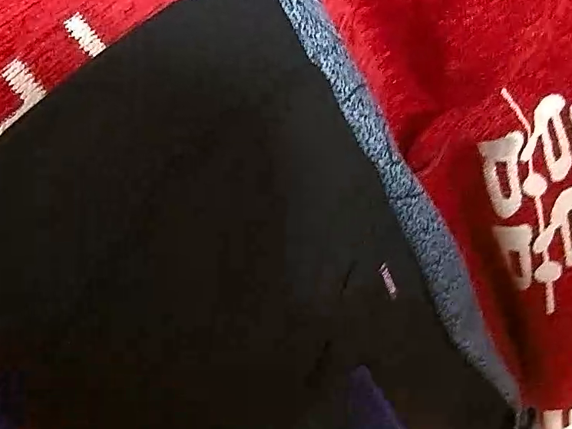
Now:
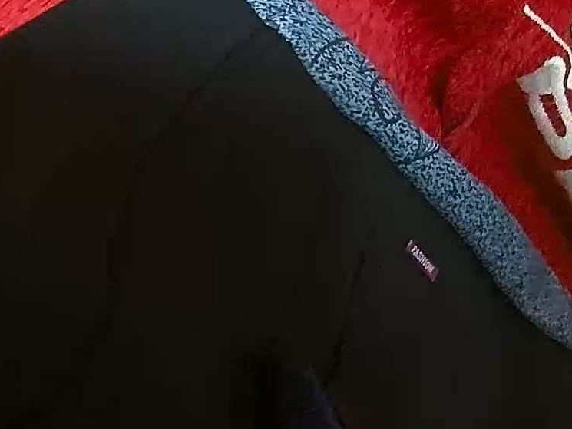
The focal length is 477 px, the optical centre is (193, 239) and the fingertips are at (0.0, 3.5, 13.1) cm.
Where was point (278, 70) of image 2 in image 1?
[314, 102]
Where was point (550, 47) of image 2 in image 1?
[514, 123]
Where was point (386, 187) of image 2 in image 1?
[377, 214]
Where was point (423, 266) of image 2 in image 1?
[388, 287]
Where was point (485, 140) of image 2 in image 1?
[438, 188]
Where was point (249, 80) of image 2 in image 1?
[289, 105]
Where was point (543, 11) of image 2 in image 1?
[515, 92]
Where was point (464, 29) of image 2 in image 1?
[447, 93]
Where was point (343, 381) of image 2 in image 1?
[327, 380]
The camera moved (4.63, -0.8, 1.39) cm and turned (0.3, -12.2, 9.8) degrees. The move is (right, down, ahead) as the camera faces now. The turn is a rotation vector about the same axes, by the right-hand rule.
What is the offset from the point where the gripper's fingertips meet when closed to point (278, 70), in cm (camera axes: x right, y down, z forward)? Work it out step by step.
In image 1: (314, 102)
Lens distortion: small
With the camera's turn undone = (314, 102) rotated by (-0.3, 12.2, -9.8) degrees = (401, 65)
Disparity in x = 401 - 278 = 123 px
Pixels from centre = 401 - 193 = 208 px
Depth = (focal length * move right - pixels from centre * move ahead) / disparity = (477 * 4.63 - 208 * 1.39) / 123 = (2208.51 - 289.12) / 123 = 1919.39 / 123 = 15.6 cm
Right of the camera: about 2.9 cm
Down from the camera: about -5.8 cm
From the fingertips = (right, down, depth) - fingertips = (2.9, -5.8, 15.6) - (0.0, 3.5, 13.1) = (2.9, -9.3, 2.5) cm
Between the fingers? no
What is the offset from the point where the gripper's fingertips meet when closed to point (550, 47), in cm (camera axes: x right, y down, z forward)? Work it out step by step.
In image 1: (514, 123)
Lens distortion: too large to triangulate
Depth: about 19.2 cm
Right of the camera: about 19.7 cm
Down from the camera: about -10.6 cm
From the fingertips = (right, down, depth) - fingertips = (19.7, -10.6, 19.2) - (0.0, 3.5, 13.1) = (19.7, -14.1, 6.1) cm
Between the fingers? no
